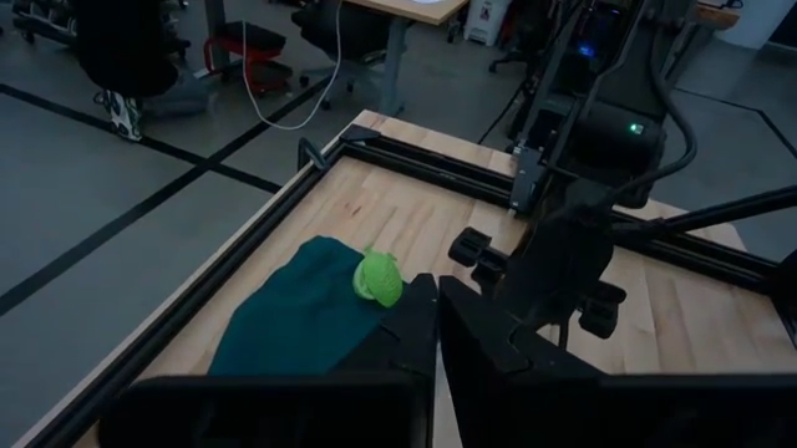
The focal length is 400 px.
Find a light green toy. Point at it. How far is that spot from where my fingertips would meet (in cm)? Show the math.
Where the fingertips would meet: pixel (438, 298), depth ≈ 11.0 cm
Light green toy: pixel (377, 281), depth ≈ 47.7 cm
Ahead = object depth - fingertip depth = 47.7 - 11.0 = 36.7 cm
Right of the fingertips ≈ -3.7 cm
Down from the fingertips ≈ 4.5 cm
Total distance = √(ahead² + right² + down²) = √(36.7² + (-3.7)² + 4.5²) = 37.2 cm
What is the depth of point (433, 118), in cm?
284.0
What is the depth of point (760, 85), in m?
4.568
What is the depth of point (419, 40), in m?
4.078
